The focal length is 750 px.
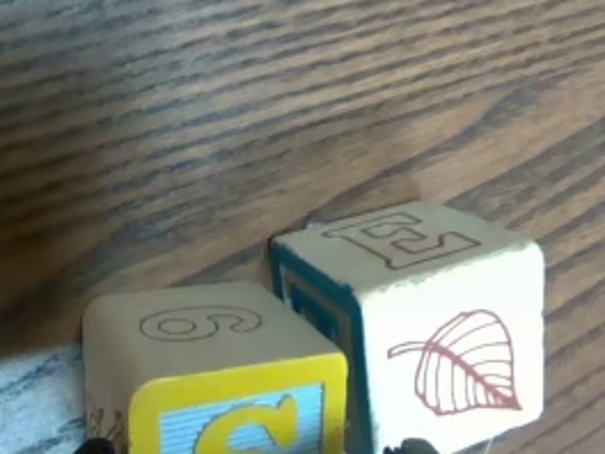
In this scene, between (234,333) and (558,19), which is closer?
(234,333)

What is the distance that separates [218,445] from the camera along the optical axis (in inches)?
3.55

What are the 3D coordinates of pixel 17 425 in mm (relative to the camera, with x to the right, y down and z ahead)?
(-44, 31, 112)

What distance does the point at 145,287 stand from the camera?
0.12m

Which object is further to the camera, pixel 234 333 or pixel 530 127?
pixel 530 127

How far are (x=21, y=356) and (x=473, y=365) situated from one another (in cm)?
6.6

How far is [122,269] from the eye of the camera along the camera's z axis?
0.371 ft

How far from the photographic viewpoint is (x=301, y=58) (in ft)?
0.39

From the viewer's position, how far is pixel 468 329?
0.345 ft

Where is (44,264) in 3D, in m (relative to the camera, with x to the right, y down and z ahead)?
(-0.038, 0.006, 0.107)

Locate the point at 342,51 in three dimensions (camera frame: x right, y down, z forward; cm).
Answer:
(0.6, -2.8, 12.0)

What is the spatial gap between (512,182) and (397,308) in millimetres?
53

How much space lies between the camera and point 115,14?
103 millimetres

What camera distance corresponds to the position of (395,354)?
0.10m

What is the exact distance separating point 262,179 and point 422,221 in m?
0.03

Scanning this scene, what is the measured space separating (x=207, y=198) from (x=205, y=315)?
20 mm

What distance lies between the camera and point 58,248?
108 millimetres

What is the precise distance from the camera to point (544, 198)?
14.6 cm

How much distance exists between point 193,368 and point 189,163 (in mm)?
36
